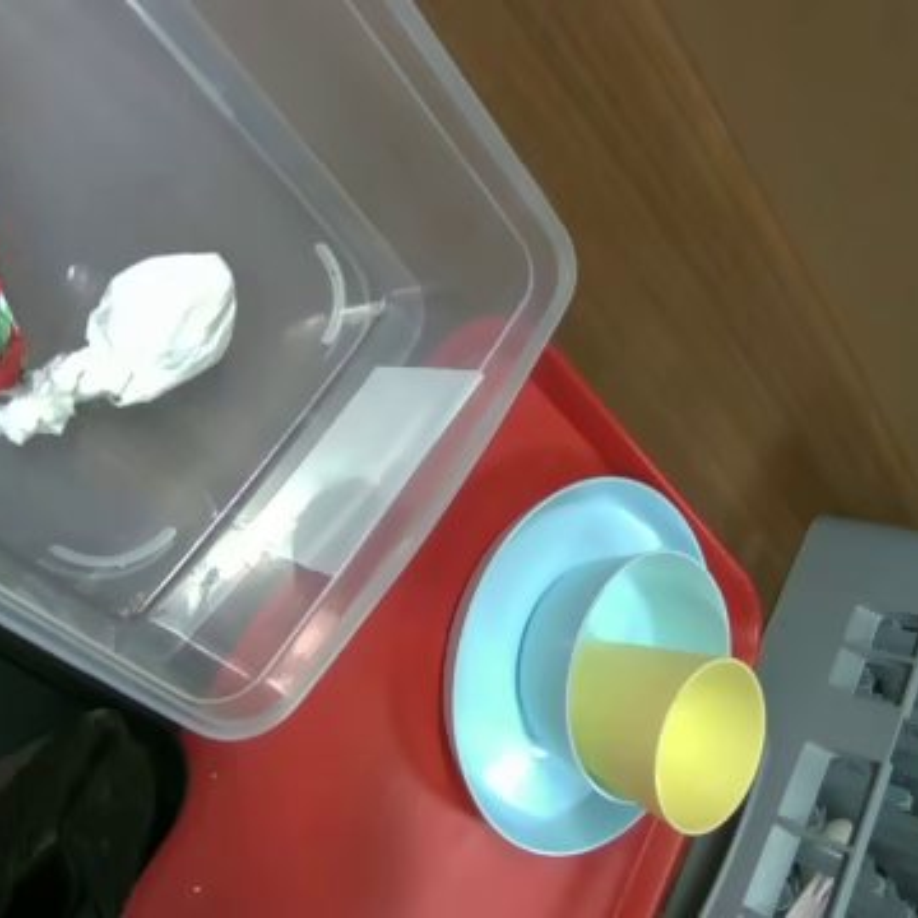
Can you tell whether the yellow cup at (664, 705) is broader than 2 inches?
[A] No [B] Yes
[B]
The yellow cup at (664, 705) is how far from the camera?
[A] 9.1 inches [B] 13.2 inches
[B]
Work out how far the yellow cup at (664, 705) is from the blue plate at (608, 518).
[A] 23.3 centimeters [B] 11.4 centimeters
[B]
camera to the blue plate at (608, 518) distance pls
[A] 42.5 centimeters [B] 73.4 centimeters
[A]
